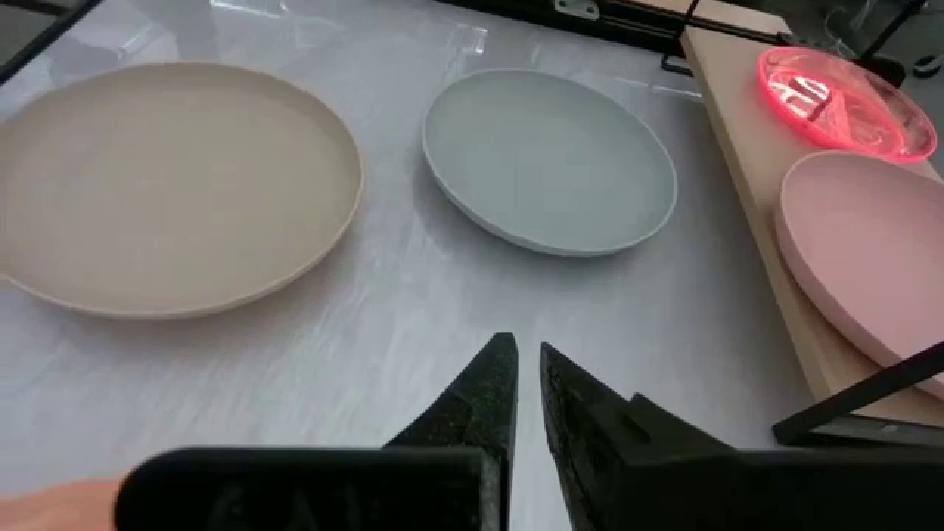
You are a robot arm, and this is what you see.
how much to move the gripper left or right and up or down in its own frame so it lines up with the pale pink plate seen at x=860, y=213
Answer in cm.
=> The gripper should go 26.4 centimetres to the right and 2.6 centimetres down.
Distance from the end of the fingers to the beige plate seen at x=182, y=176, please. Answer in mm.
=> It measures 277 millimetres.
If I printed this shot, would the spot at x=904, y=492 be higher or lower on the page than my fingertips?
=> The spot at x=904, y=492 is lower in the shot.
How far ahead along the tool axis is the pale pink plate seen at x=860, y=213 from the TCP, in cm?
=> That'd be 23.4 centimetres.
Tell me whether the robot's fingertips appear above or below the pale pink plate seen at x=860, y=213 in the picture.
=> In the picture, the robot's fingertips are below the pale pink plate seen at x=860, y=213.
